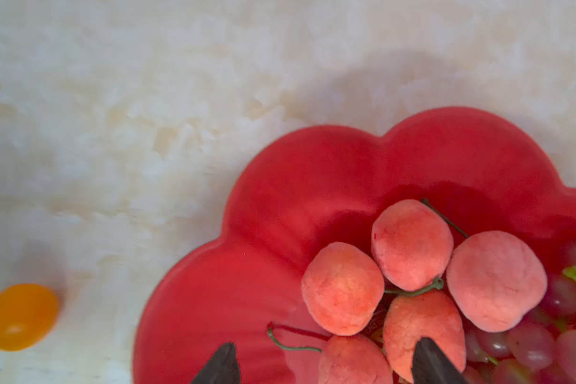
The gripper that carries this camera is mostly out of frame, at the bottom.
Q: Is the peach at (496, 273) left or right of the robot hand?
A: Should be right.
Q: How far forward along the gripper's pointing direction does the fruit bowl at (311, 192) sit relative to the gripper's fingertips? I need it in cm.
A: 8.2 cm along the approach axis.
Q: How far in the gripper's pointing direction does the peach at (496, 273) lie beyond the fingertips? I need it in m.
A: 0.043 m along the approach axis.
